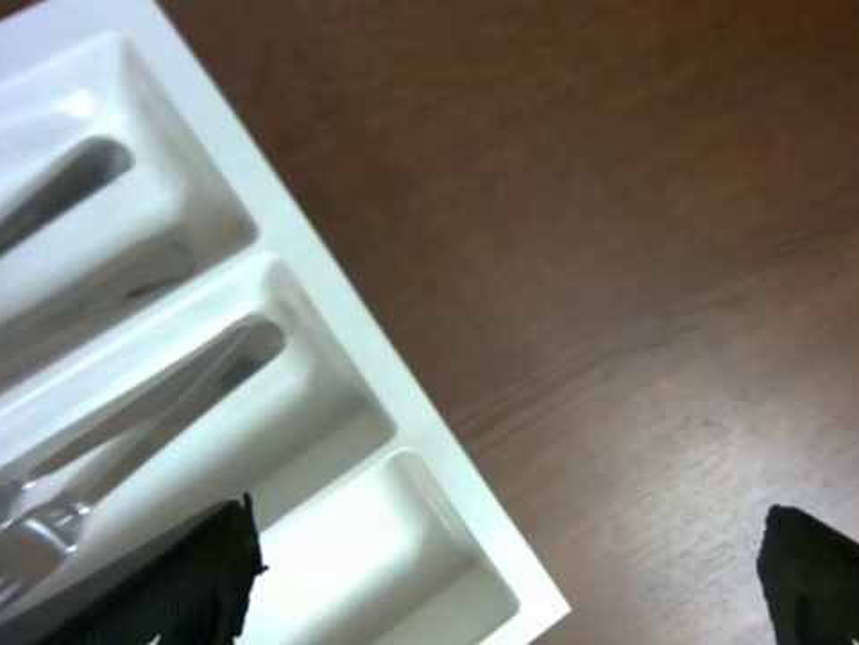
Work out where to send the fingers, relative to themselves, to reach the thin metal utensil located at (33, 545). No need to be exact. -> 21 centimeters left, then 13 centimeters down, then 12 centimeters forward.
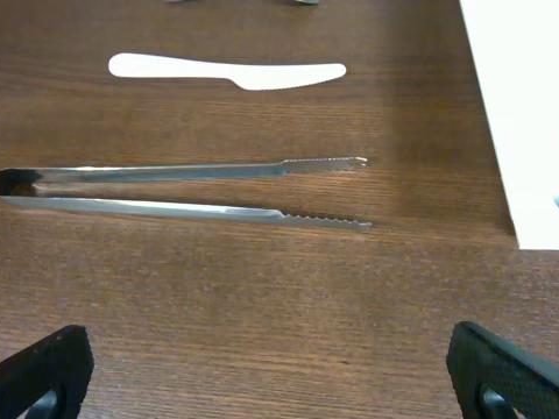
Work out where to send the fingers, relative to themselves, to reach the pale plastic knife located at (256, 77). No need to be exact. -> 1 centimeter left, then 4 centimeters up, then 21 centimeters forward.
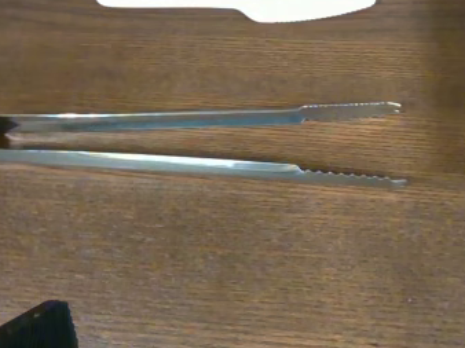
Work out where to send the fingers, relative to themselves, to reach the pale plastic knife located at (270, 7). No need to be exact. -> 1 centimeter left, then 4 centimeters up, then 21 centimeters forward.
